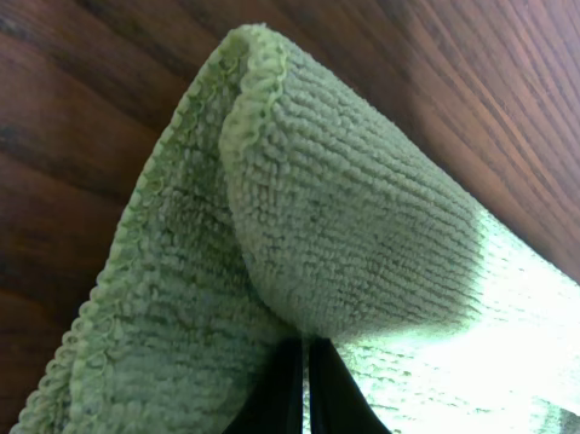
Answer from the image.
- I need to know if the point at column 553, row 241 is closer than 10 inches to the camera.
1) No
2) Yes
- 2)
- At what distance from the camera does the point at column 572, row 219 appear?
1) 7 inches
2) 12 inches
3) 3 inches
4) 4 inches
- 1)
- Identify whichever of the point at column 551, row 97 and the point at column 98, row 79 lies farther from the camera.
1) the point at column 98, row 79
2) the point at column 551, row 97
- 2)
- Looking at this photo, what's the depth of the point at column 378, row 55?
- 4 inches
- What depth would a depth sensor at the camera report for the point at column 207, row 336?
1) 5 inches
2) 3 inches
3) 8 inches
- 2)
